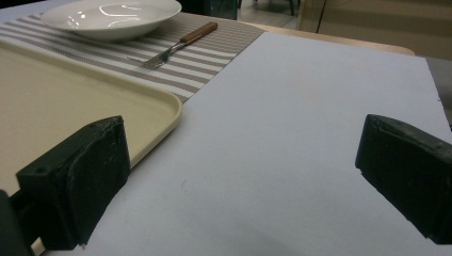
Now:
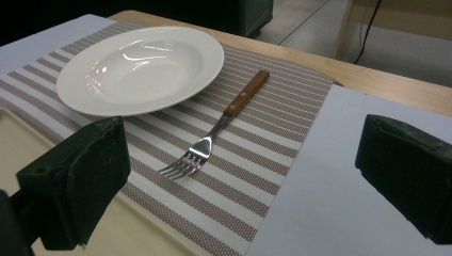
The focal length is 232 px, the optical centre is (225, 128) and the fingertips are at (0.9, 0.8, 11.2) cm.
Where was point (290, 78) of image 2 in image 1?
[233, 28]
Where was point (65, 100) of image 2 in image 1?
[48, 23]
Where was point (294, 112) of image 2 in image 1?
[234, 42]
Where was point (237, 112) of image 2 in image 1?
[190, 41]
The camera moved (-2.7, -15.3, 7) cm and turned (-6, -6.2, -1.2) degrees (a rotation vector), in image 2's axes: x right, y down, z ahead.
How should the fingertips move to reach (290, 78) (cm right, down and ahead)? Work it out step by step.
In image 1: (233, 28)
Lens distortion: small
With the camera's turn undone = (233, 28) rotated by (6, 6.2, 1.2) degrees = (262, -3)
Disparity in y = -3 - 78 = -81 px
Pixels from centre = -3 - 128 = -131 px
Depth = (focal length * move down - pixels from centre * move ahead) / disparity = (232 * (-15.3) - (-131) * 7) / (-81) = (-3549.6 - (-917)) / (-81) = -2632.6 / (-81) = 32.5 cm
Right of the camera = (x - centre x) * depth / focal length = (290 - 225) * 32.5 / 232 = 9.1 cm
Down from the camera = (y - centre y) * depth / focal length = (78 - 128) * 32.5 / 232 = -7.0 cm
Offset = (right, down, depth) - fingertips = (9.1, -7.0, 32.5) - (0.9, 0.8, 11.2) = (8.2, -7.8, 21.3) cm
Between the fingers? no
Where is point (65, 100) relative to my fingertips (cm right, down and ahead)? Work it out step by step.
In image 1: (48, 23)
Lens distortion: small
With the camera's turn undone = (48, 23) rotated by (6, 6.2, 1.2) degrees = (79, -2)
Disparity in y = -2 - 100 = -102 px
Pixels from centre = -2 - 128 = -130 px
Depth = (focal length * move down - pixels from centre * move ahead) / disparity = (232 * (-15.3) - (-130) * 7) / (-102) = (-3549.6 - (-910)) / (-102) = -2639.6 / (-102) = 25.9 cm
Right of the camera ~ -18.0 cm
Down from the camera ~ -3.2 cm
Offset = (right, down, depth) - fingertips = (-18.0, -3.2, 25.9) - (0.9, 0.8, 11.2) = (-18.9, -4.0, 14.7) cm
Between the fingers? no
